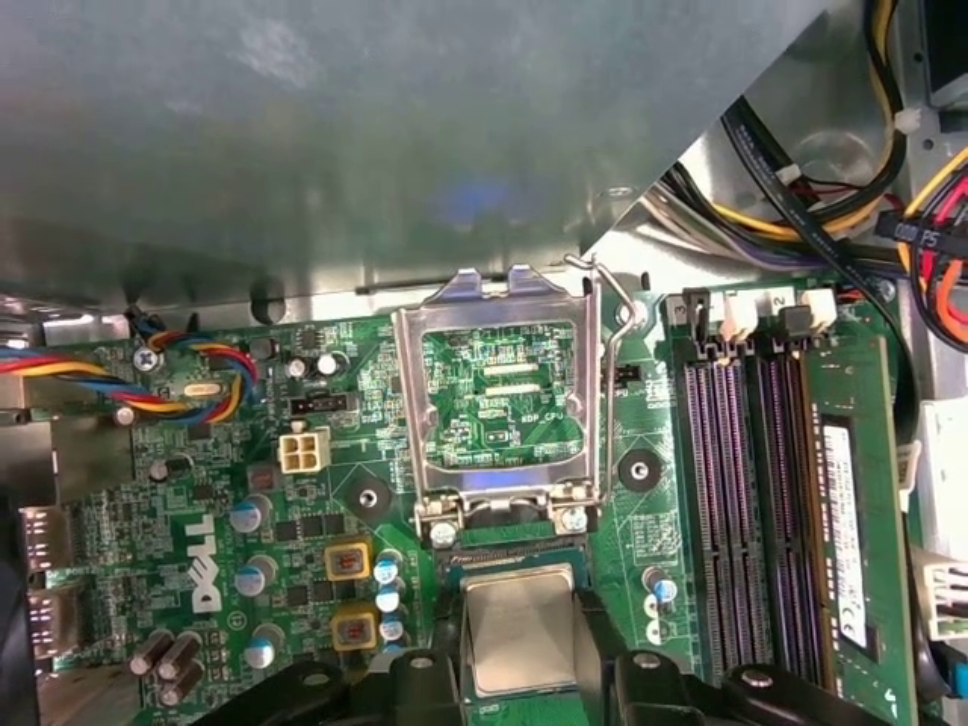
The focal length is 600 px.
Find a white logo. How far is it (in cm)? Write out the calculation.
Position in the image: (206, 598)
Opposite edges: (200, 524), (207, 611)
Size in pixels = √((207 − 200)² + (611 − 524)²) = 87 px
True size ≈ 2.4 cm
Distance from the camera = focal length × true size / size in pixels = 600 × 2.4 / 87 = 16.6 cm
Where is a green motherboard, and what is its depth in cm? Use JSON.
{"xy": [499, 381], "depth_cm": 16.6}
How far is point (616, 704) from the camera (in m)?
0.107
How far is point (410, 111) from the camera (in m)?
0.062
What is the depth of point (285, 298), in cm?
17.2
